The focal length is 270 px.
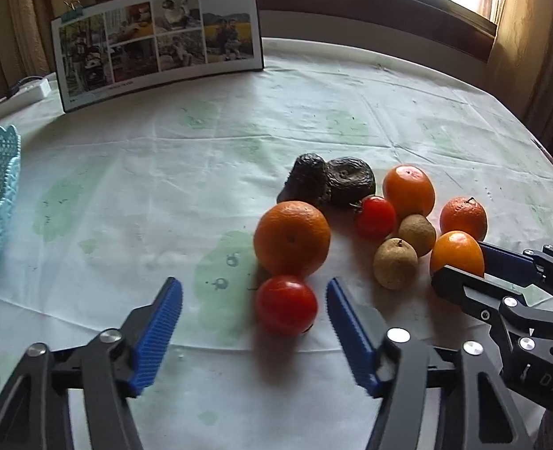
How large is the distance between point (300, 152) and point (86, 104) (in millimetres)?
294

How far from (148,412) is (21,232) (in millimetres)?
169

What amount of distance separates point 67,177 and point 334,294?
0.230 metres

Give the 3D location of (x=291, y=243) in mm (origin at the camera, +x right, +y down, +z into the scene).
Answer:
(7, 9, 127)

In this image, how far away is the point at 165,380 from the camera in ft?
0.347

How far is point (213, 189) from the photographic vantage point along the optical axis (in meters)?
0.185

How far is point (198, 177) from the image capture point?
19.3cm

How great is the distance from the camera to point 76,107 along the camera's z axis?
0.268 meters

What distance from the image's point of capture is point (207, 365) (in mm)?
114

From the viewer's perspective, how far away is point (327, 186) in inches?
6.40

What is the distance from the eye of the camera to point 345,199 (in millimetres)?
173

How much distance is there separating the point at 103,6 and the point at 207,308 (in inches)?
14.98

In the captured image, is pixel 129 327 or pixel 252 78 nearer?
pixel 129 327

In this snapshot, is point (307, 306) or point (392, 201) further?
point (392, 201)

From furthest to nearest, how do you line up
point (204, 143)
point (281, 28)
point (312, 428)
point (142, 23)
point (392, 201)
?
point (281, 28) → point (142, 23) → point (204, 143) → point (392, 201) → point (312, 428)

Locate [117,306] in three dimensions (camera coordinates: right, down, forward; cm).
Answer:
(-8.5, 4.5, 12.5)

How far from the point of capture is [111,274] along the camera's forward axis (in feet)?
0.447

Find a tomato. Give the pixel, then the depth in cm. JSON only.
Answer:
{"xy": [285, 305], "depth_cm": 11.3}
